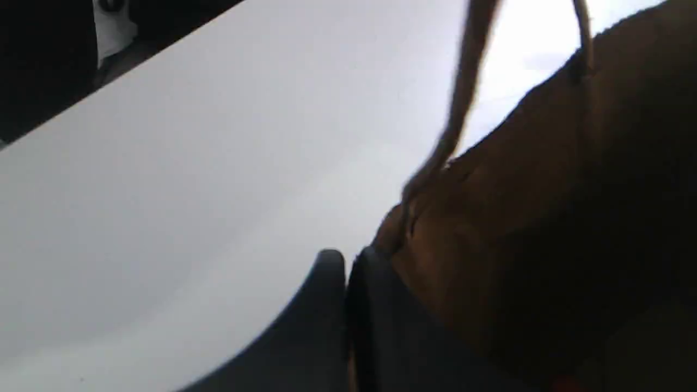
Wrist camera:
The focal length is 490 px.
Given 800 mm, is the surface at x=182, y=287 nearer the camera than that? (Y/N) Y.
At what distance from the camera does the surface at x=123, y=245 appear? Roughly 353 mm.
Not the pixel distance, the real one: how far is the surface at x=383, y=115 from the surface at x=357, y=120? Roughly 24 mm.
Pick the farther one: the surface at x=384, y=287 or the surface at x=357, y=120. The surface at x=357, y=120.
